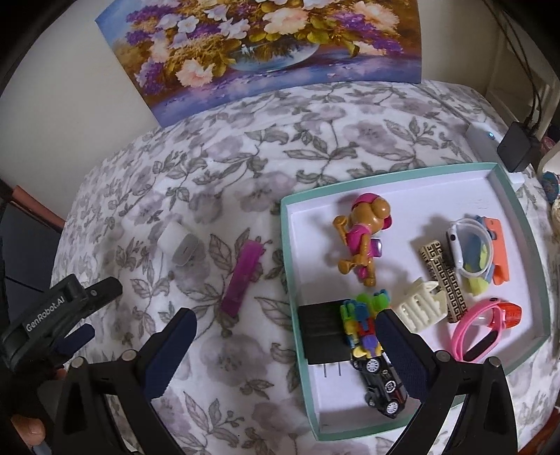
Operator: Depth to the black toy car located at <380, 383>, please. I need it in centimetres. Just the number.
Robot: 13
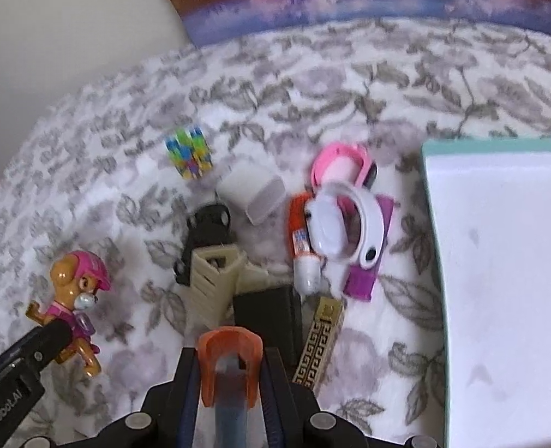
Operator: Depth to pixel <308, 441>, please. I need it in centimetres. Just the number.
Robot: 7
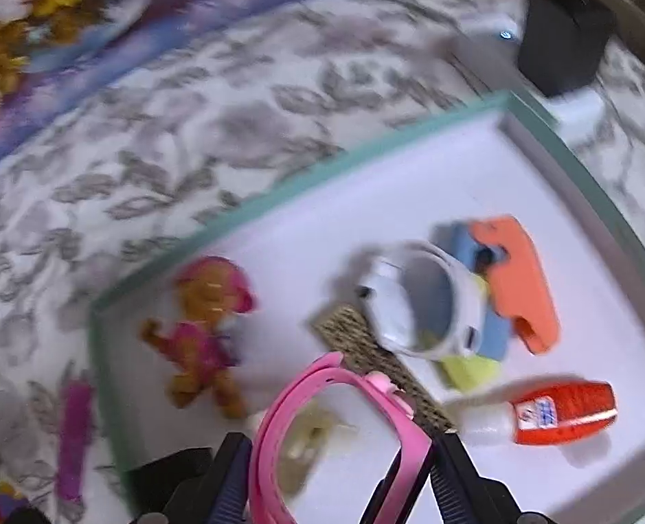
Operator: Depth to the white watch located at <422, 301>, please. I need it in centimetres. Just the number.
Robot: 20
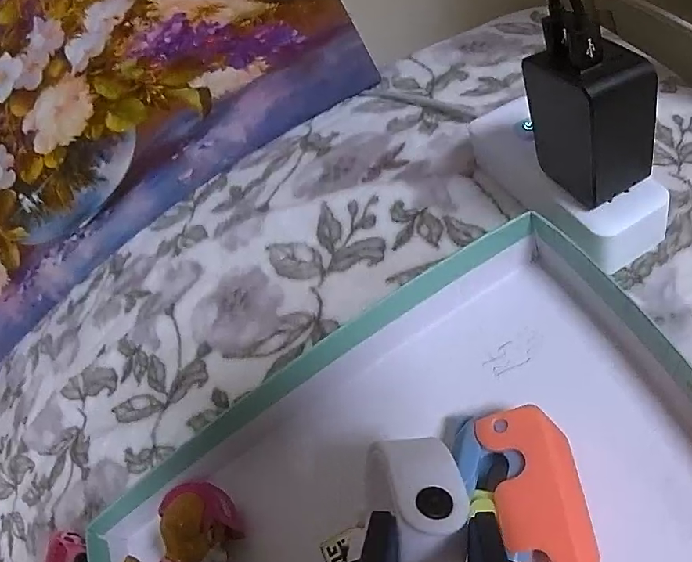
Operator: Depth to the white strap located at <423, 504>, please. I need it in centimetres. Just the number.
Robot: 11
